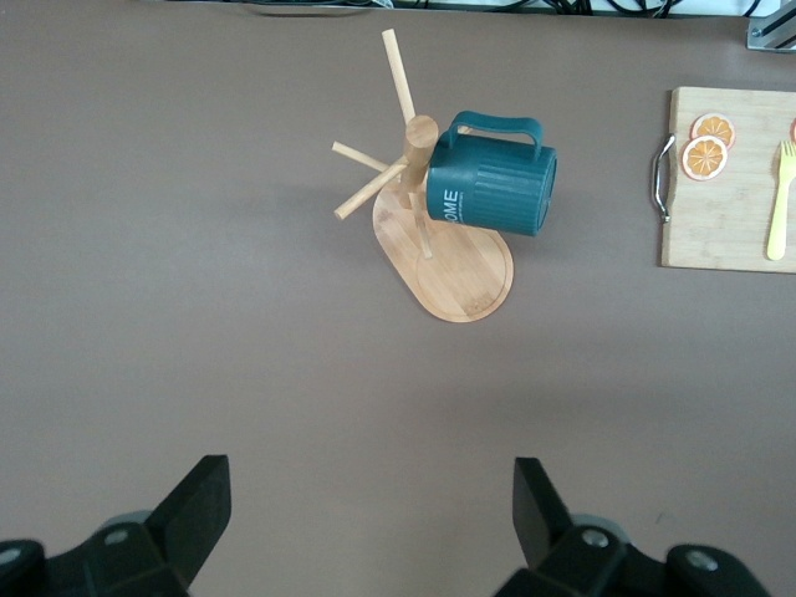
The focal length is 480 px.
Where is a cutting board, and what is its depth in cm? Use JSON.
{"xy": [717, 229], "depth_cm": 63.8}
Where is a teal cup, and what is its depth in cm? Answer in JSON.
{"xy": [488, 180], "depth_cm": 39.1}
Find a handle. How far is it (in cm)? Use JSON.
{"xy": [470, 118], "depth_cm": 38.3}
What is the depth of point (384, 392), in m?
0.647
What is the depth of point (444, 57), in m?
0.635
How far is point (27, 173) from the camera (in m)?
0.620
